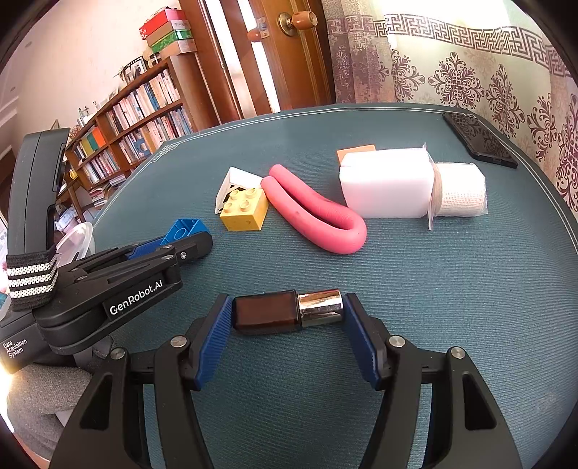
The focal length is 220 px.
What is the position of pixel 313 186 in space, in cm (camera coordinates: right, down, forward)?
(2.8, -5.4, 21.5)

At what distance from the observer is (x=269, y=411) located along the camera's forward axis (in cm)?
9.8

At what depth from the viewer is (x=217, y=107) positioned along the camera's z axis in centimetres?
114.3

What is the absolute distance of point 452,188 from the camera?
126mm

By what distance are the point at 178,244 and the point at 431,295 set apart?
0.173 m

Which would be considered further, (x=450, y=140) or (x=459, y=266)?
(x=450, y=140)

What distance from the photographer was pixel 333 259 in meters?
0.155

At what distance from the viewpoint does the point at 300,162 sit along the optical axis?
25.5 centimetres

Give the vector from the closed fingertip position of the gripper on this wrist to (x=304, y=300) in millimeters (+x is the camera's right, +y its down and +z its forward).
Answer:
(9, -4, -14)

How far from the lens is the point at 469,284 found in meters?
0.110

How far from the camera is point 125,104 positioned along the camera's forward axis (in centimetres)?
97.5

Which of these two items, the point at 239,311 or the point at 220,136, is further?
the point at 220,136

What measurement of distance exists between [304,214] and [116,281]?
0.454 feet

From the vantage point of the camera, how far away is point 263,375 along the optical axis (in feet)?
0.375

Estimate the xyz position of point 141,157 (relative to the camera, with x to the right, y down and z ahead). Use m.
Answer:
(-1.052, -0.613, 1.289)

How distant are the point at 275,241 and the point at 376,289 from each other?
8.8 cm

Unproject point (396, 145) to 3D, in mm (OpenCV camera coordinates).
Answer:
(142, -121, 239)

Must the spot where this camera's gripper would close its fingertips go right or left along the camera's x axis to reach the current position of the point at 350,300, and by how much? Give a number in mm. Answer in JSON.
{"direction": "right", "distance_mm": 31}

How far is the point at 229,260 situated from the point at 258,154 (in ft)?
0.607

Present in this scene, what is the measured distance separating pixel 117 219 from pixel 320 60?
0.737 metres

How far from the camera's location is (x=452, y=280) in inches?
4.58

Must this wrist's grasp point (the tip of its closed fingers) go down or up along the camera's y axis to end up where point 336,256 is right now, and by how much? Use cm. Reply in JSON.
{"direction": "up", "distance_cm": 2.5}

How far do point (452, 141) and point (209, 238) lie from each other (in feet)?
1.090

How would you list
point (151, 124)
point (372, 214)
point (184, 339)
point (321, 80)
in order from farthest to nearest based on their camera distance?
point (151, 124), point (321, 80), point (372, 214), point (184, 339)

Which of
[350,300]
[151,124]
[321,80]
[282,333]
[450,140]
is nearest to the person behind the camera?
[350,300]

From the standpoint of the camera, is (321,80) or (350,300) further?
(321,80)

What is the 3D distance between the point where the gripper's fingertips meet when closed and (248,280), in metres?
0.044
